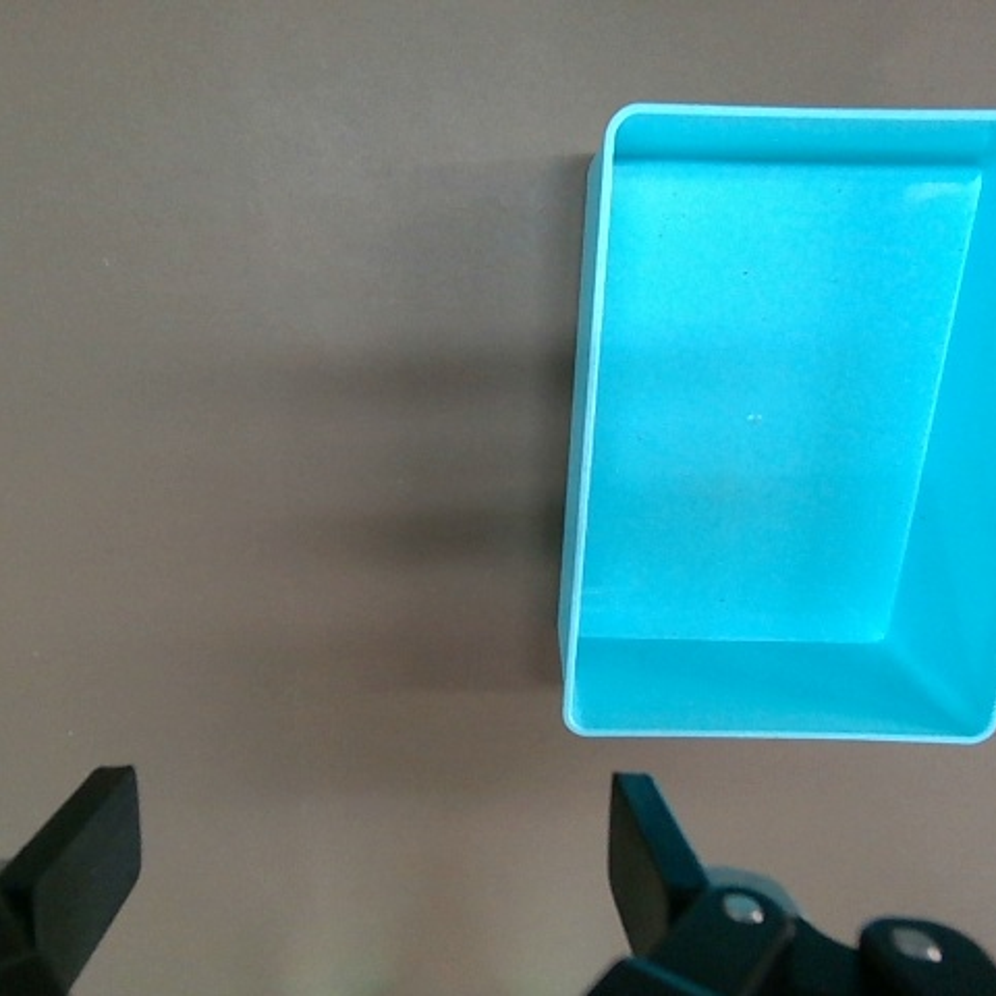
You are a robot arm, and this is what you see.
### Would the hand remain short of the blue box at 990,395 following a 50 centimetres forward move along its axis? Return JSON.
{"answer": false}

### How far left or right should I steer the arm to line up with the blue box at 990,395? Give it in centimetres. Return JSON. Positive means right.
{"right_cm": 32.2}

